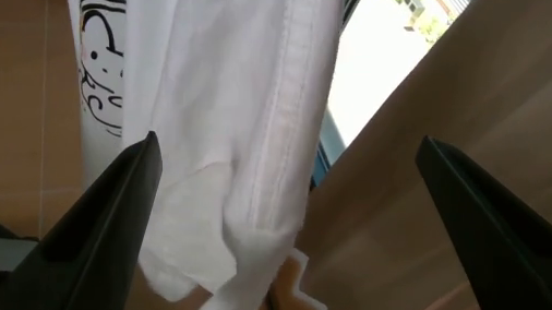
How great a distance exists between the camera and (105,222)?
9.7cm

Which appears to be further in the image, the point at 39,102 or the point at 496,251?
the point at 39,102

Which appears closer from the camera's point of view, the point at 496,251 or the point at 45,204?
the point at 496,251

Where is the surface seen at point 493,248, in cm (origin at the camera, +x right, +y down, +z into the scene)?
(6.1, 2.6, 10.0)

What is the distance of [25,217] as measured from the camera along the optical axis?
99.6 centimetres

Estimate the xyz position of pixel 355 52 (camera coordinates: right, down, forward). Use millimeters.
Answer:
(291, -376, 1323)

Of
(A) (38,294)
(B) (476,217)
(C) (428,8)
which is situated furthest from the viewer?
(C) (428,8)

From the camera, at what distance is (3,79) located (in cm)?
118.1

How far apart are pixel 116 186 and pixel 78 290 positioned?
3.8 centimetres

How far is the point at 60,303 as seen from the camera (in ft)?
0.25

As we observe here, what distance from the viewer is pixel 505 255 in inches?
3.76

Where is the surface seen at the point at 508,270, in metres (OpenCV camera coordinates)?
(0.062, 0.031, 0.095)

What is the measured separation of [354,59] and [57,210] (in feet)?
3.68

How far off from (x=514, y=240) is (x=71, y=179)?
1233mm

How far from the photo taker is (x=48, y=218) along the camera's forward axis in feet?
3.32

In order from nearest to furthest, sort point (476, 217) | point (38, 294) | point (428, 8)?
point (38, 294)
point (476, 217)
point (428, 8)

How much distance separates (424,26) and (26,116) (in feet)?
4.26

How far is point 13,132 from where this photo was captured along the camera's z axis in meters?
1.11

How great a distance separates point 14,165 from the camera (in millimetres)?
1066

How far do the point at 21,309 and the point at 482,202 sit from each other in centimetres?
12.4

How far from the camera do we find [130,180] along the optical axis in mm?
114

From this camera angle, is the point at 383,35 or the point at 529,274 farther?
the point at 383,35

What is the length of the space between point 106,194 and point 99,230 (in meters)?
0.02
